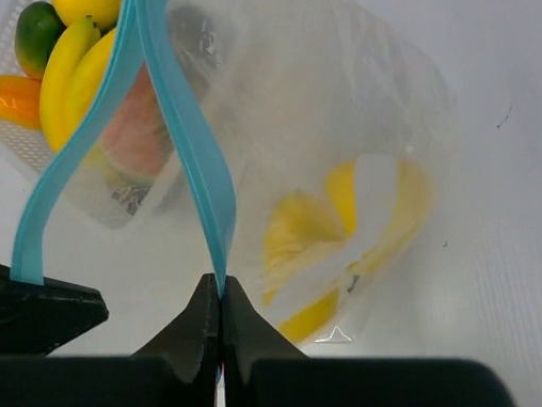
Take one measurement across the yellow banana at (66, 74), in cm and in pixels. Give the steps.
Actual span ≈ 13.3 cm
Edges: (47, 140), (82, 19)
Apparent span = √((82 - 47)² + (140 - 19)²) = 126 px
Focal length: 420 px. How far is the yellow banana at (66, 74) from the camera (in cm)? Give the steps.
Distance = focal length · actual span / apparent span = 420 · 13.3 / 126 = 44.3 cm
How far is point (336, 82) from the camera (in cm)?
44.6
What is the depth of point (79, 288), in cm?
19.8
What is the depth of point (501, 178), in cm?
38.1
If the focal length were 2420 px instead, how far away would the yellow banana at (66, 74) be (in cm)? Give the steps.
Distance = focal length · actual span / apparent span = 2420 · 13.3 / 126 = 255.4 cm
